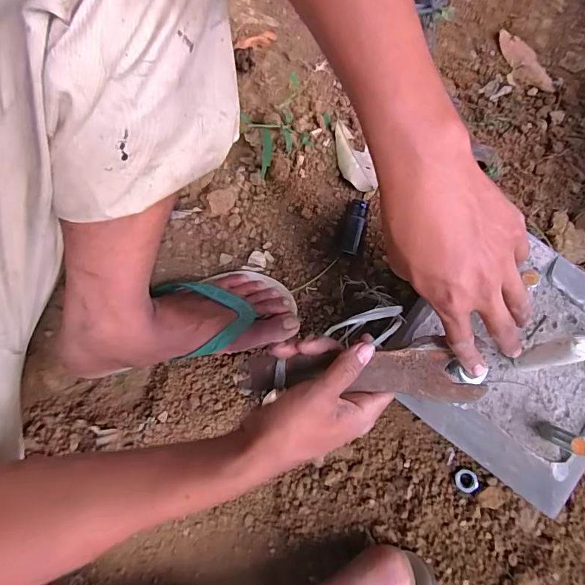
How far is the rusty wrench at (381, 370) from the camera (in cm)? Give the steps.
Edge pixels: (246, 376), (487, 387)
True size across the view ~ 20.8 cm
Apparent size = sqrt((487 - 246)**2 + (387 - 376)**2) = 241 px
Focal length ~ 410 px
Distance = focal length * true size / apparent size = 410 * 20.8 / 241 = 35.4 cm
